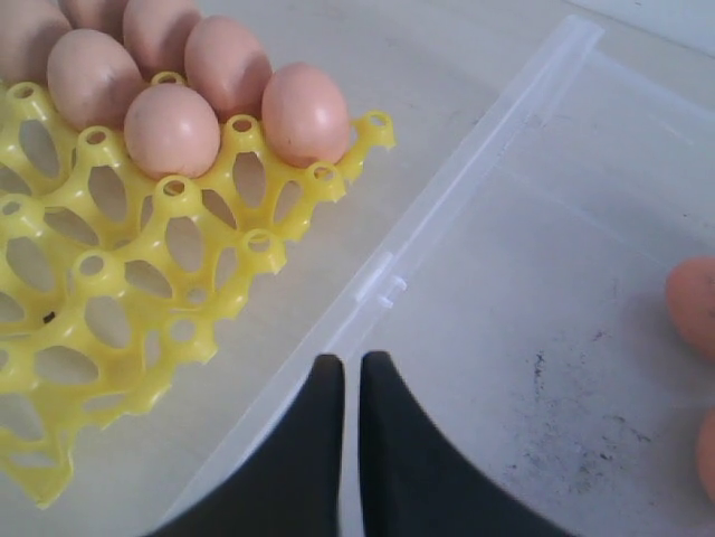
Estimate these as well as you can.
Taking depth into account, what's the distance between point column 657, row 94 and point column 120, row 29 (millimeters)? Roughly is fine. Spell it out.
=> Three hundred thirty-three millimetres
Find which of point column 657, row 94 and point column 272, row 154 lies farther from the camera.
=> Point column 657, row 94
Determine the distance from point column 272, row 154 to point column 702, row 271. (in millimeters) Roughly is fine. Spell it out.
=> Two hundred nine millimetres
